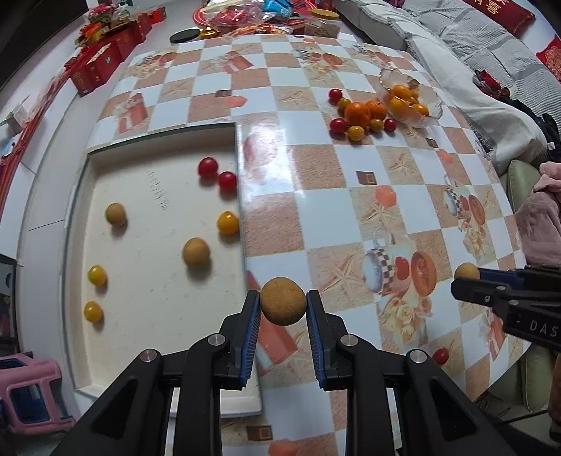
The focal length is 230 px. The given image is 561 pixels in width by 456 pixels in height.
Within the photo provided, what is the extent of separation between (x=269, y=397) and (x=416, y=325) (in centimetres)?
17.5

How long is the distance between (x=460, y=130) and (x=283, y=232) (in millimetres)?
434

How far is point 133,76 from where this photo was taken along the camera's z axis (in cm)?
31.8

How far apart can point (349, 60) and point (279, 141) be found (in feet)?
1.025

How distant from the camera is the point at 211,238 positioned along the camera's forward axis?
0.220m

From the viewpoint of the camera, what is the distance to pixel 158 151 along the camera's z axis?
0.248 m

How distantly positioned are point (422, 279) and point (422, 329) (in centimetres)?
5.9

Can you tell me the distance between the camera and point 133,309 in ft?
0.607

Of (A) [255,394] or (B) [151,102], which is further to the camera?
(B) [151,102]

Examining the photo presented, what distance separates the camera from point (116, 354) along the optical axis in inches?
6.51

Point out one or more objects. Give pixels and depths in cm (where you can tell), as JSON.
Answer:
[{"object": "pink stool", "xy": [27, 392]}, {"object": "white tray", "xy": [152, 193], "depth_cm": 23.0}, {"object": "grey sofa", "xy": [483, 60]}, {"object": "tan round fruit", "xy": [283, 300], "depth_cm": 10.9}]

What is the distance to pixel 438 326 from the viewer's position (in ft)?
0.670

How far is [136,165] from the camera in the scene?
242 mm

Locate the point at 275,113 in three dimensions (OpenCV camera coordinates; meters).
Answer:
(-0.008, -0.161, 0.291)

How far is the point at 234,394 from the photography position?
0.557 feet

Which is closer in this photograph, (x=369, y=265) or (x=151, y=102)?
(x=369, y=265)

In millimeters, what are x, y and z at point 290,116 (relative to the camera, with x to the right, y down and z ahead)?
(13, -156, 290)
